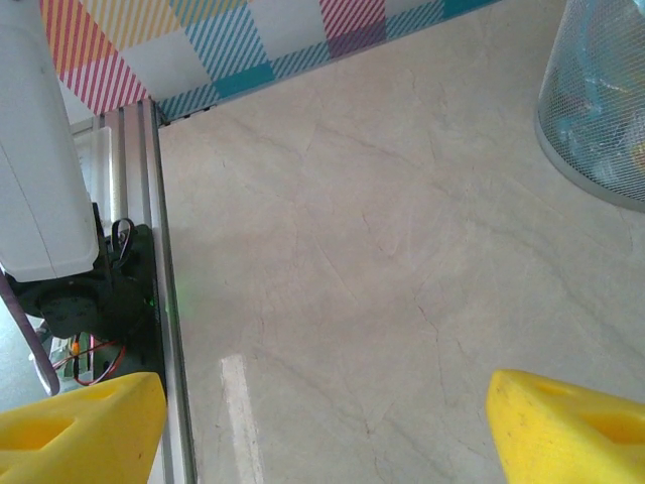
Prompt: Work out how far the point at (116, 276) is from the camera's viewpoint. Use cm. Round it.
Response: 36

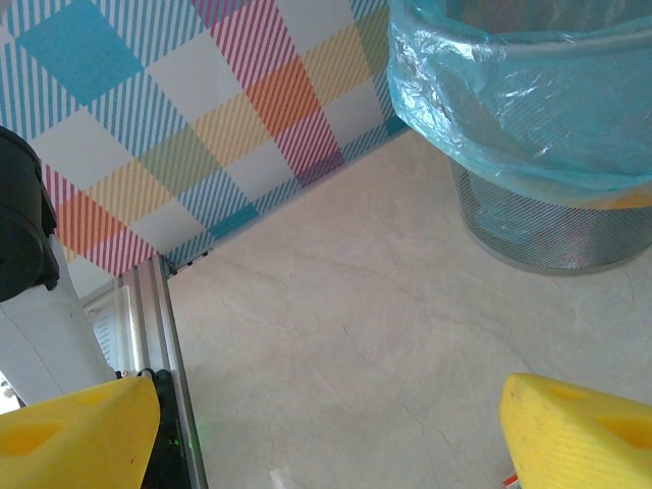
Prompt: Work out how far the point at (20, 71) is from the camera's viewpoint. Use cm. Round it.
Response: 43

